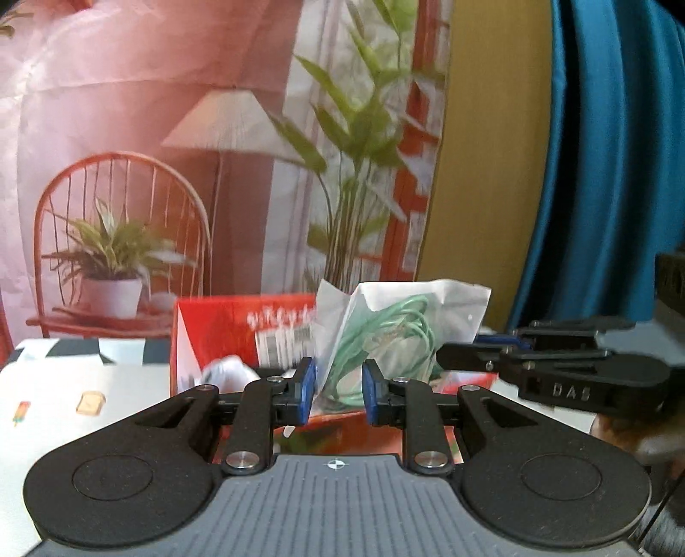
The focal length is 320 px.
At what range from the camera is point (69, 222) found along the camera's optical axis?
464 millimetres

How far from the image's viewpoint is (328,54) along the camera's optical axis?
0.54 metres

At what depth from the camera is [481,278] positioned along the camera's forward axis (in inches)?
30.70

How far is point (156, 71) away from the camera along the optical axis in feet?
1.41

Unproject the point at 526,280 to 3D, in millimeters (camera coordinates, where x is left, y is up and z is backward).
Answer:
(-488, 15, -714)

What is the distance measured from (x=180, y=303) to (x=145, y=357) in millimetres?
167

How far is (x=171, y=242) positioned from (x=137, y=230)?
0.08 m

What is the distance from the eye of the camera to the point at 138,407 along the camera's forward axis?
330 millimetres

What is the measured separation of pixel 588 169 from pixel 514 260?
1.073 ft

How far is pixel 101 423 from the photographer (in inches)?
11.23

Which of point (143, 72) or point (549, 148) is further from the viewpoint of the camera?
point (549, 148)

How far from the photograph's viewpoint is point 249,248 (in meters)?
0.64

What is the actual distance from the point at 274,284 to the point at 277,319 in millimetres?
288

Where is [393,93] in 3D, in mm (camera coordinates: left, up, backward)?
(-129, 434, -616)

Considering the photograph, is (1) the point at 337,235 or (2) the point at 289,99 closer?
(2) the point at 289,99

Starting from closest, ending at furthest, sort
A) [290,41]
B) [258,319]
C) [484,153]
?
[258,319] < [290,41] < [484,153]

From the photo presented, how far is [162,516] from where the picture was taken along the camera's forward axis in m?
0.04

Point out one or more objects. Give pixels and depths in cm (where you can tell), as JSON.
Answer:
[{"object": "red strawberry-print carton", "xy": [223, 330], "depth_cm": 39.2}, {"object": "blue curtain", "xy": [612, 172]}, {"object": "printed backdrop", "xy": [150, 172], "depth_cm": 50.3}, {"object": "cartoon-print mat", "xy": [90, 403], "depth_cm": 30.7}]
